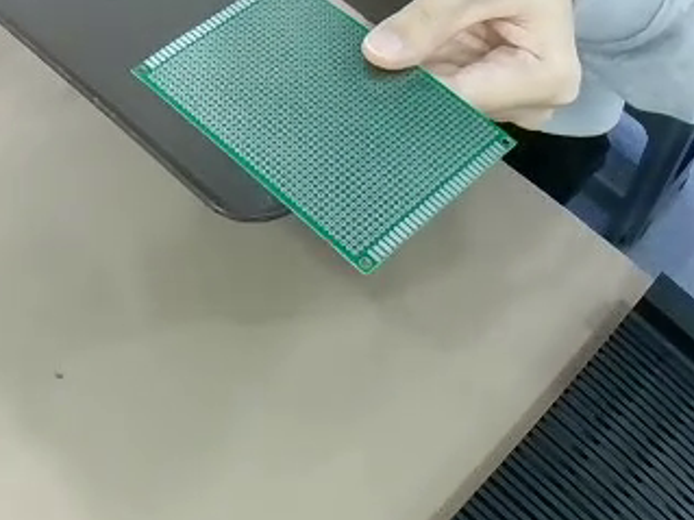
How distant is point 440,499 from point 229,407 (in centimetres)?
17.4

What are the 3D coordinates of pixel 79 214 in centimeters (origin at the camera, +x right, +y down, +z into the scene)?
(-23.3, -4.4, 65.7)

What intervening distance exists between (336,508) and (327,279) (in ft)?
0.613

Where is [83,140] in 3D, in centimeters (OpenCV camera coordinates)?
(-24.3, -11.6, 69.5)

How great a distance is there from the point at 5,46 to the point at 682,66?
0.649 meters

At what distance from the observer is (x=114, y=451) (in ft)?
1.831

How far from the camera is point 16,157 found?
2.245 feet

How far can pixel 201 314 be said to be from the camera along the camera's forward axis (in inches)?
24.26

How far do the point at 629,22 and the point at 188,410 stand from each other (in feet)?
1.349

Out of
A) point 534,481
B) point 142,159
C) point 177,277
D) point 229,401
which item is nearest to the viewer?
point 534,481

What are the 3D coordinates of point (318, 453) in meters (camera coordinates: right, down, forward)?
(-0.020, 0.143, 0.566)

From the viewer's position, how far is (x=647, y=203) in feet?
5.100

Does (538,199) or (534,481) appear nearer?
(534,481)

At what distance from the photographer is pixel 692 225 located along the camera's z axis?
1.712m

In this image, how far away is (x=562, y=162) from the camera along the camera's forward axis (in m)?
0.787

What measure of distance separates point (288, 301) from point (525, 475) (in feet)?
0.758

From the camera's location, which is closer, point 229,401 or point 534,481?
point 534,481

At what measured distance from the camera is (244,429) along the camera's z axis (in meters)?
0.572

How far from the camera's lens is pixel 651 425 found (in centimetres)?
56.8

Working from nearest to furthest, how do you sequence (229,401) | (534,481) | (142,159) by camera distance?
1. (534,481)
2. (229,401)
3. (142,159)

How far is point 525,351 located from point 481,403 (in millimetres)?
59

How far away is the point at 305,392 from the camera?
58.9cm

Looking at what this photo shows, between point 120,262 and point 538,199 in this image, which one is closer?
point 120,262
